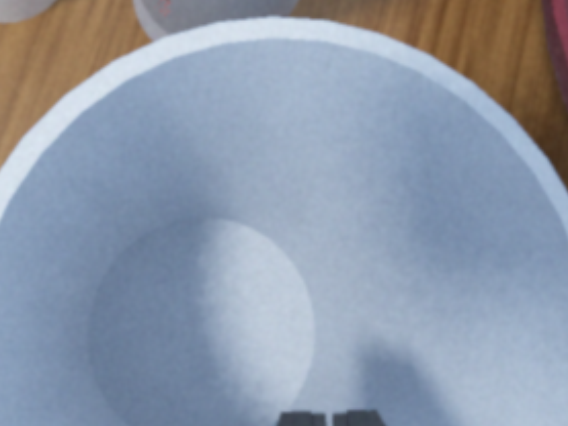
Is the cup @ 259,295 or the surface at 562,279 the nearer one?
The surface at 562,279.

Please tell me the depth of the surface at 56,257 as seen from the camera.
150 millimetres.

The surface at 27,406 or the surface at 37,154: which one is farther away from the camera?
The surface at 27,406.

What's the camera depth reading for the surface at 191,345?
216 millimetres.

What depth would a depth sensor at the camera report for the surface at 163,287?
216 millimetres.

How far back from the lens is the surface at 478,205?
140 millimetres.

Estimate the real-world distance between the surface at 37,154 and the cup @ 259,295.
118 millimetres.

